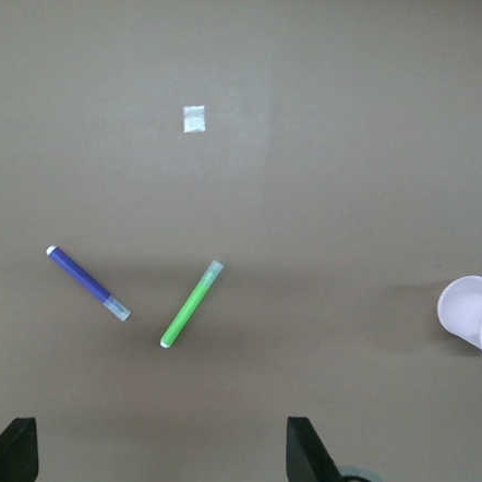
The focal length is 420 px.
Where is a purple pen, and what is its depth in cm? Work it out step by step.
Pixel: (53, 253)
Endpoints: (48, 247), (127, 316)
Apparent size = √((127 − 48)² + (316 − 247)²) = 105 px
Actual size ≈ 13.3 cm
Depth = focal length × actual size / apparent size = 420 × 13.3 / 105 = 53.2 cm
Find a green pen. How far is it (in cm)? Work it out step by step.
Pixel: (209, 277)
Endpoints: (162, 347), (219, 262)
Apparent size = √((219 − 162)² + (347 − 262)²) = 102 px
Actual size ≈ 13.3 cm
Depth = focal length × actual size / apparent size = 420 × 13.3 / 102 = 54.8 cm
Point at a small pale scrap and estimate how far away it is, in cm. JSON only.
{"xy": [194, 113], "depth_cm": 50.4}
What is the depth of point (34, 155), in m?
0.518
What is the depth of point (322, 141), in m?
0.507
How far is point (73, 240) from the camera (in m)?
0.538
